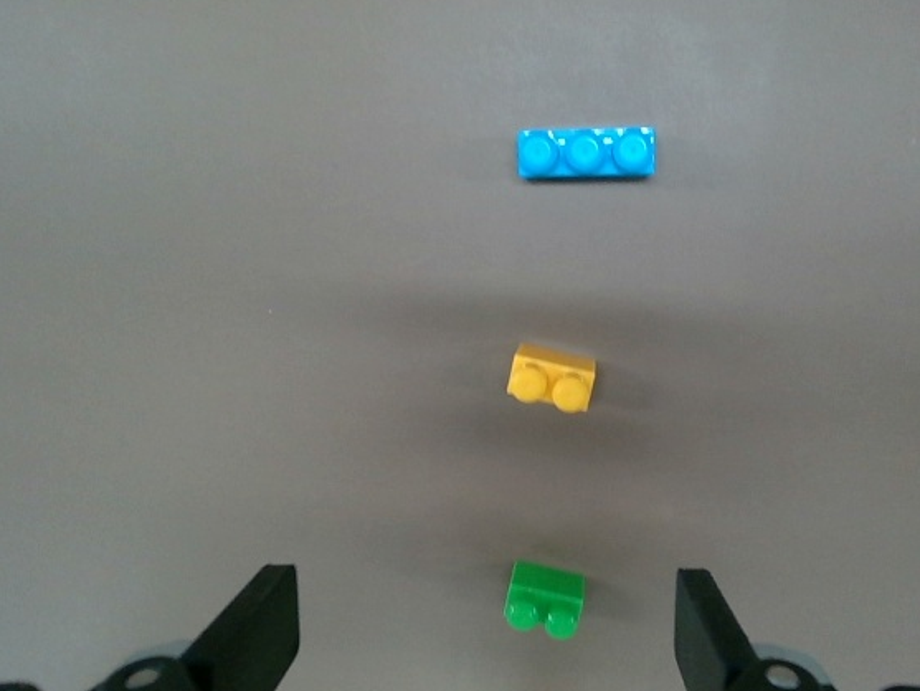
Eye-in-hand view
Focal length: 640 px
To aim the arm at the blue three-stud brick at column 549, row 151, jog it 0.9 inches to the right and 6.4 inches up.
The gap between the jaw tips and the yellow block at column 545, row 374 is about 12.6 inches.
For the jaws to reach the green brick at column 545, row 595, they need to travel 0.9 inches to the right, 7.1 inches down and 13.7 inches forward.
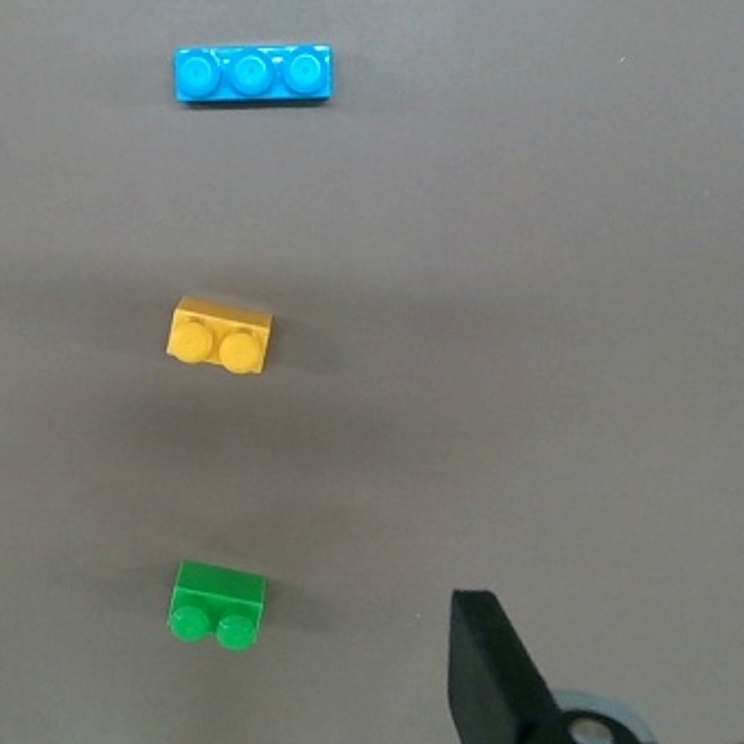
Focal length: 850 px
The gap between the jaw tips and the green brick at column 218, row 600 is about 17.5 inches.
